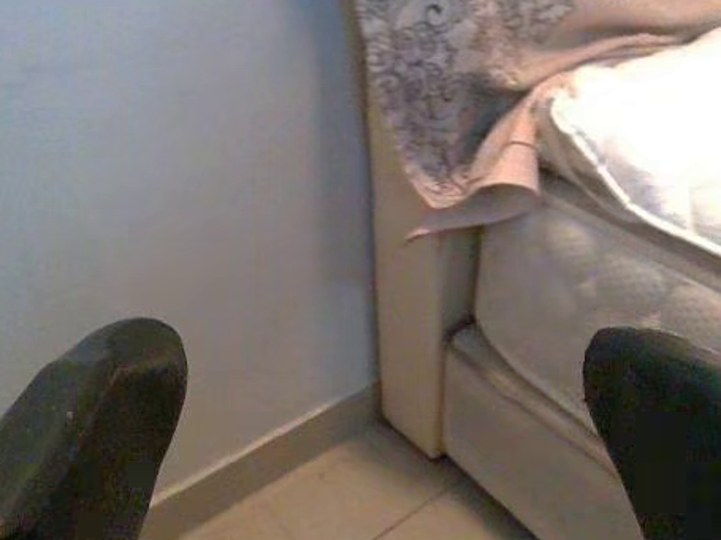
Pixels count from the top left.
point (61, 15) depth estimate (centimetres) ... 54.4
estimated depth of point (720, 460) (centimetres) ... 7.1
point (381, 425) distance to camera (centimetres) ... 103.3
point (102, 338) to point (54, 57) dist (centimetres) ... 55.4
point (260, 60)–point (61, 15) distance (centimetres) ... 19.6
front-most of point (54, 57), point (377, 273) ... point (54, 57)
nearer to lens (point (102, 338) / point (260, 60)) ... point (102, 338)
